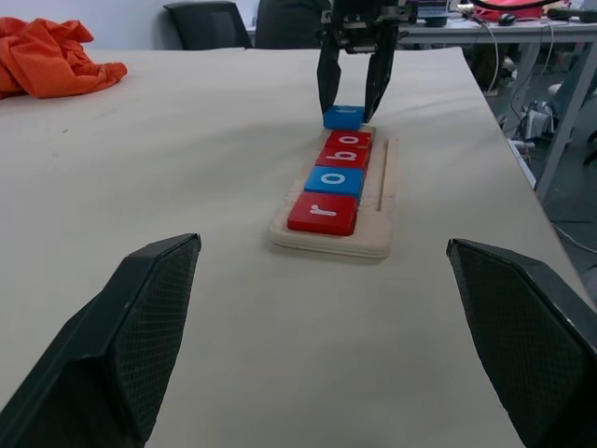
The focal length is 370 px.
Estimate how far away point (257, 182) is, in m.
0.245
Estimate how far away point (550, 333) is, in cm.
6.2
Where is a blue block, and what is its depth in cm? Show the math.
Pixel: (326, 179)
Opposite edges: (310, 176), (362, 184)
Size in the image = √((362 - 310)² + (184 - 176)²) = 53 px
Real size ≈ 3.2 cm
Depth = focal length · real size / size in the image = 370 · 3.2 / 53 = 22.3 cm
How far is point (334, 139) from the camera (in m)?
0.272
